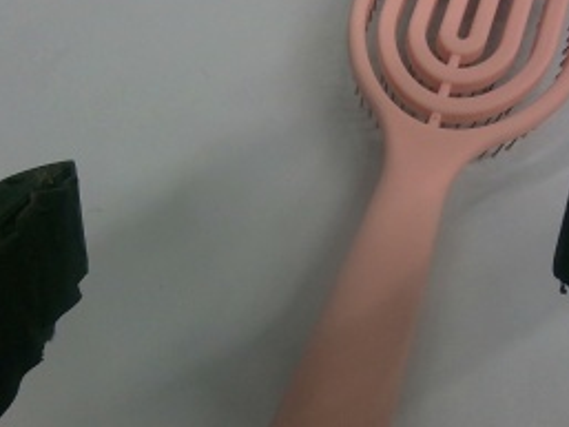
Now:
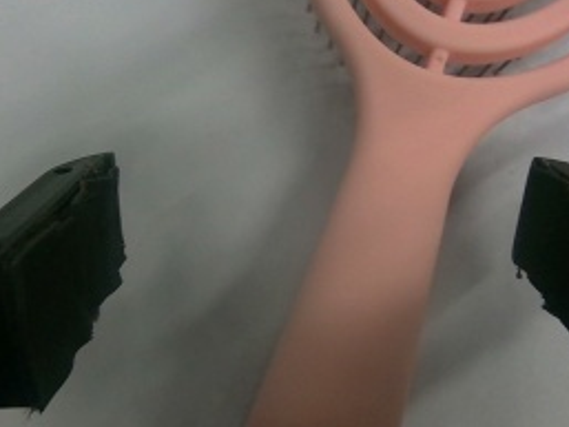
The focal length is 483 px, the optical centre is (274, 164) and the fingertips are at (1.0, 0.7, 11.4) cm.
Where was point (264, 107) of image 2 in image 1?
[324, 155]
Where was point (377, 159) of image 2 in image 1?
[393, 183]
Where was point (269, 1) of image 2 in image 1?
[330, 88]
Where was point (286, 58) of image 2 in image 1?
[340, 125]
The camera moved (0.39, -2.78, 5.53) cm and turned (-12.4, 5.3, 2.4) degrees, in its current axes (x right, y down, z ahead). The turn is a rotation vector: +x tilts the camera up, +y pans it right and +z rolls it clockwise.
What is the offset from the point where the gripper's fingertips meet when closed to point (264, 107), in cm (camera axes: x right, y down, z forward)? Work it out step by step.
In image 1: (324, 155)
Lens distortion: small
Corrected for the turn = (324, 155) rotated by (12.4, -5.3, -2.4) degrees = (277, 47)
Disparity in y = 47 - 107 = -60 px
Pixels from centre = 47 - 164 = -117 px
Depth = (focal length · move down - pixels from centre · move ahead) / disparity = (483 · (-2.78) - (-117) · 5.53) / (-60) = (-1342.74 - (-647.01)) / (-60) = -695.73 / (-60) = 11.6 cm
Right of the camera = (x - centre x) · depth / focal length = (264 - 274) · 11.6 / 483 = -0.2 cm
Down from the camera = (y - centre y) · depth / focal length = (107 - 164) · 11.6 / 483 = -1.4 cm
Offset = (right, down, depth) - fingertips = (-0.2, -1.4, 11.6) - (1.0, 0.7, 11.4) = (-1.2, -2.1, 0.2) cm
Between the fingers? no
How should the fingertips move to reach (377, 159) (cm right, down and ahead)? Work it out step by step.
In image 1: (393, 183)
Lens distortion: small
Corrected for the turn = (393, 183) rotated by (12.4, -5.3, -2.4) degrees = (346, 74)
Disparity in y = 74 - 159 = -85 px
Pixels from centre = 74 - 164 = -90 px
Depth = (focal length · move down - pixels from centre · move ahead) / disparity = (483 · (-2.78) - (-90) · 5.53) / (-85) = (-1342.74 - (-497.7)) / (-85) = -845.04 / (-85) = 9.9 cm
Right of the camera = (x - centre x) · depth / focal length = (377 - 274) · 9.9 / 483 = 2.1 cm
Down from the camera = (y - centre y) · depth / focal length = (159 - 164) · 9.9 / 483 = -0.1 cm
Offset = (right, down, depth) - fingertips = (2.1, -0.1, 9.9) - (1.0, 0.7, 11.4) = (1.1, -0.8, -1.5) cm
Between the fingers? maybe
